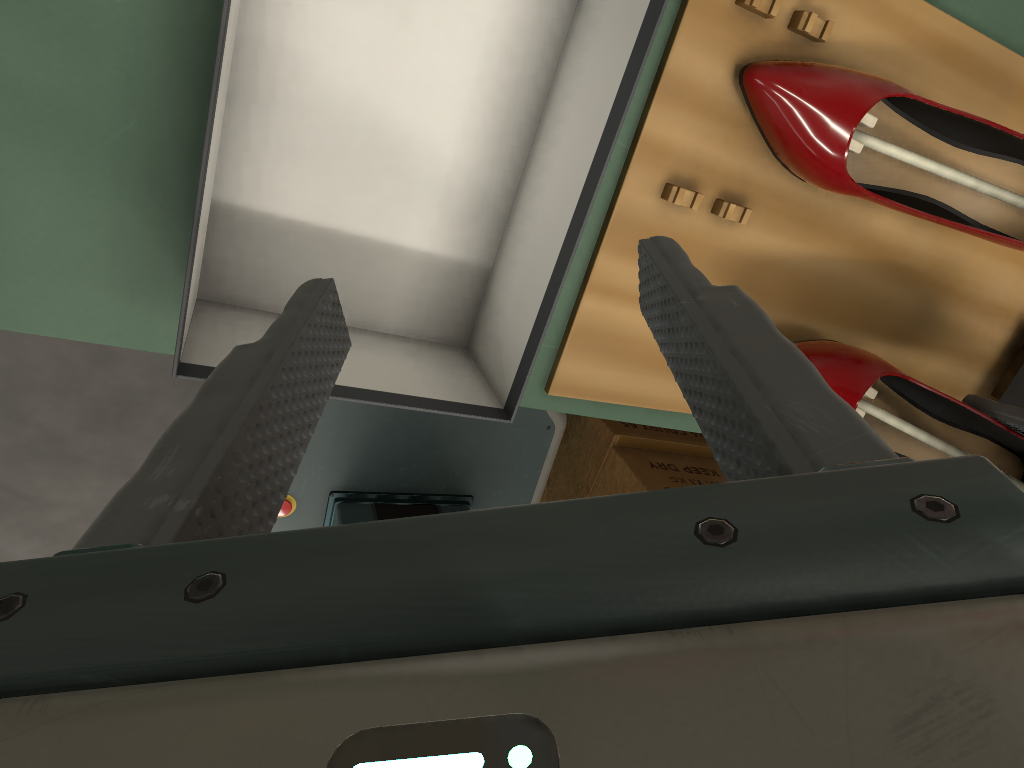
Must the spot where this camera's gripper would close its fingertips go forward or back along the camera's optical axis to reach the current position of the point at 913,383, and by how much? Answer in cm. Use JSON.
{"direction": "forward", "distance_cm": 23.5}

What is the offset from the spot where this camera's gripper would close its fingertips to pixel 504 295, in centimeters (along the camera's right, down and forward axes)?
(0.3, -2.2, 16.5)

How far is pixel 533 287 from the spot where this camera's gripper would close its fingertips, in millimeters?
135

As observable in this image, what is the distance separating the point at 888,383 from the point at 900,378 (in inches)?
0.41

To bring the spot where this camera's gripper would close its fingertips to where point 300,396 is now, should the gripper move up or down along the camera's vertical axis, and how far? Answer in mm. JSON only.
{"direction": "down", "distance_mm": 32}

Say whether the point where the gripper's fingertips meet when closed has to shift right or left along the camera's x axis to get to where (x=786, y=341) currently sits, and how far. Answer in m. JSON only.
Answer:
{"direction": "right", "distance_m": 0.062}

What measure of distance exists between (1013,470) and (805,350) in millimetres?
196

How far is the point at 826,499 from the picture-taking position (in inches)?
2.94

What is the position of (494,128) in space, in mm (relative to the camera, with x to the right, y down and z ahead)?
(-10, -141, 358)

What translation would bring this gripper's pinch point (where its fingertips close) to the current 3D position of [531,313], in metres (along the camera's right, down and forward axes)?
(0.017, -0.008, 0.129)

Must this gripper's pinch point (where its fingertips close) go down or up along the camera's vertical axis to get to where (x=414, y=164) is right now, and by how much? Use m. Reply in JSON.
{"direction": "up", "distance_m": 0.091}

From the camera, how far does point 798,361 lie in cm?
12.3

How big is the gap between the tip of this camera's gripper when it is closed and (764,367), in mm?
104

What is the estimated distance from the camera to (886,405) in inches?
17.88

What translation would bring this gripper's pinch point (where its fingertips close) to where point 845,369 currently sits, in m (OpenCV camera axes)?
(0.217, 0.020, 0.202)

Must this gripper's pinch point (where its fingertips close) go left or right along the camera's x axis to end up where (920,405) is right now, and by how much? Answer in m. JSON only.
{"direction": "right", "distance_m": 0.292}

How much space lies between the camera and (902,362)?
0.55m

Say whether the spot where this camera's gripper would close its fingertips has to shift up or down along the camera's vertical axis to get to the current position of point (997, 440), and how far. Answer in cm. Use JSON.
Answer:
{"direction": "down", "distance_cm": 6.8}

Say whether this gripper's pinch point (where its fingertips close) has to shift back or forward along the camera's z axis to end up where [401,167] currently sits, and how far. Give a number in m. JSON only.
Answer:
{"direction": "forward", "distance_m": 0.146}

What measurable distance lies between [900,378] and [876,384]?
0.01m
